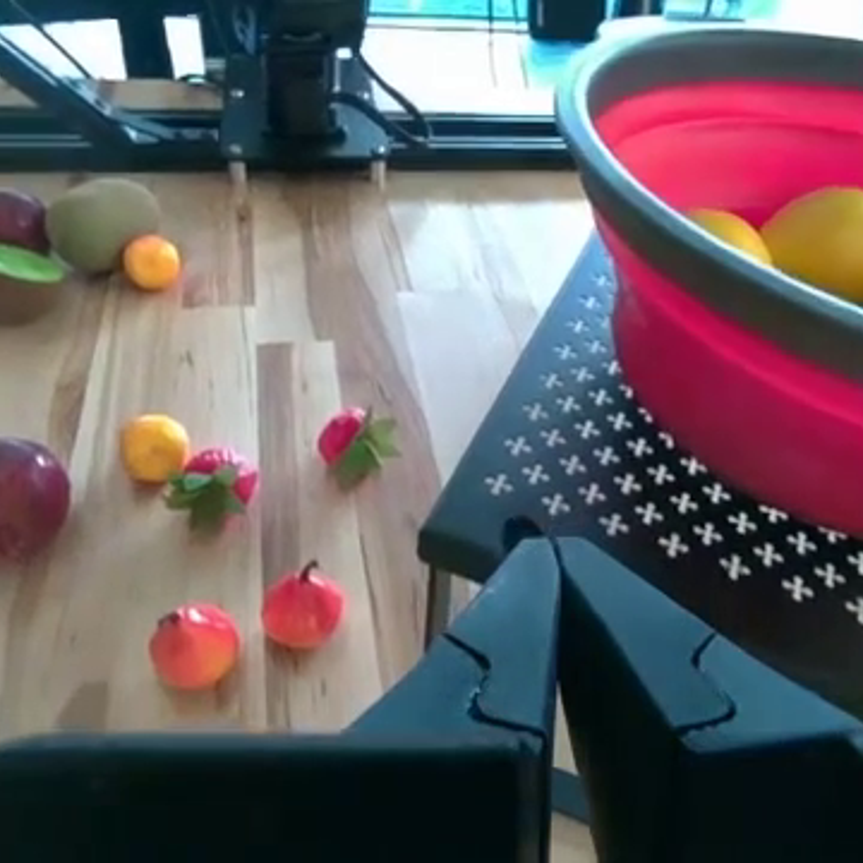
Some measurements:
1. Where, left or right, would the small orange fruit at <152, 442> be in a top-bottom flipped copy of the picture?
left
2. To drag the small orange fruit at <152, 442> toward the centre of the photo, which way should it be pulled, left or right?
right
